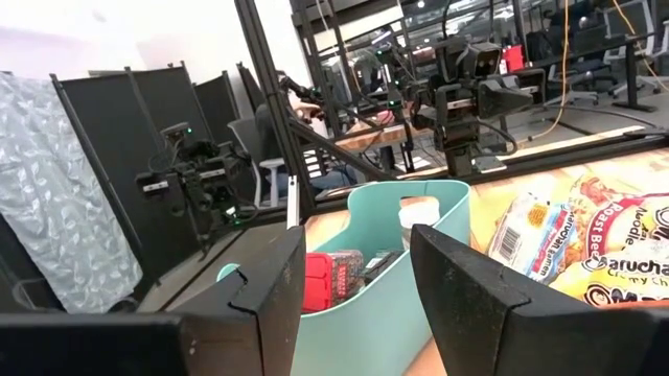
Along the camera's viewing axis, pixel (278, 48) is 3.483 m out.
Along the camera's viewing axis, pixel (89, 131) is 2.576 m out.
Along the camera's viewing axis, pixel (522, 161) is 0.731 m out.
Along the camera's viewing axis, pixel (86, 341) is 0.033 m out.
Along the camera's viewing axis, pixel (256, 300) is 0.061 m out.
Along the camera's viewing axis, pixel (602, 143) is 0.708 m out.
